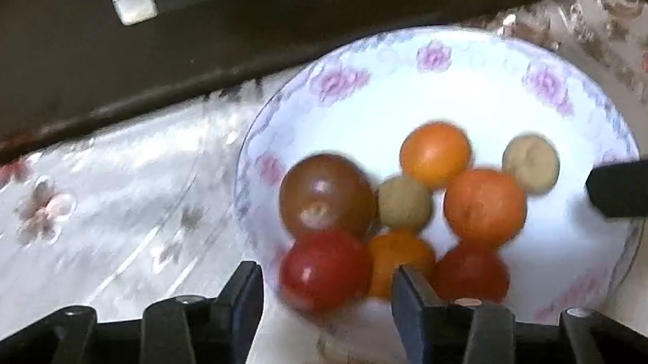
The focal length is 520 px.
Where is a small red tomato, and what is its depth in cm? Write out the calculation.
Position in the image: (327, 267)
Edge pixels: (279, 279), (371, 262)
Apparent span = sqrt((371 - 279)^2 + (279 - 262)^2) = 94 px
Physical span ≈ 3.4 cm
Distance from the camera = focal length * physical span / apparent span = 520 * 3.4 / 94 = 18.8 cm
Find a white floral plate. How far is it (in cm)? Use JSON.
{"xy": [358, 100], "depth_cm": 27.4}
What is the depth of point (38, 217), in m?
0.262
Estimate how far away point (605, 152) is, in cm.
21.7
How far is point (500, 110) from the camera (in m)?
0.261
